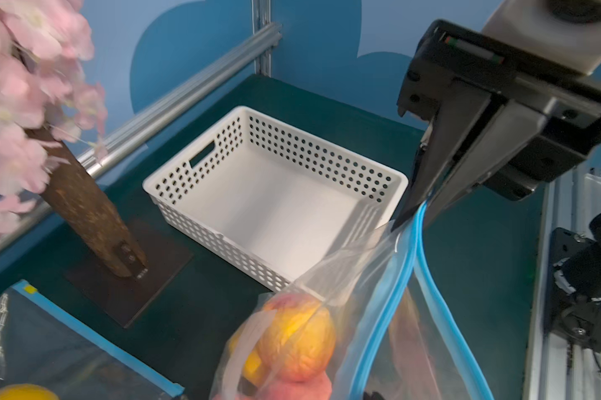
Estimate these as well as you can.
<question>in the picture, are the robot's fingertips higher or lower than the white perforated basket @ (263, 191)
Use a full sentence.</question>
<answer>In the picture, the robot's fingertips appear lower than the white perforated basket @ (263, 191).</answer>
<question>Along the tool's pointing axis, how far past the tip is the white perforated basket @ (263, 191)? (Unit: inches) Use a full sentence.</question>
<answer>The remaining forward travel before the fingers are even with the white perforated basket is 16.7 in.</answer>
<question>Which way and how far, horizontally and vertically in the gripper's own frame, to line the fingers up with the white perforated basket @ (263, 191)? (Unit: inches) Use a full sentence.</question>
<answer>To center the white perforated basket @ (263, 191) on the tool axis, the gripper moves 0.9 in to the left and 2.8 in down.</answer>
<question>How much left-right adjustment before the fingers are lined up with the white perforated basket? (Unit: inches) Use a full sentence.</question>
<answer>Seen from the wrist camera, the white perforated basket is offset from the fingertips by 0.9 in to the left.</answer>
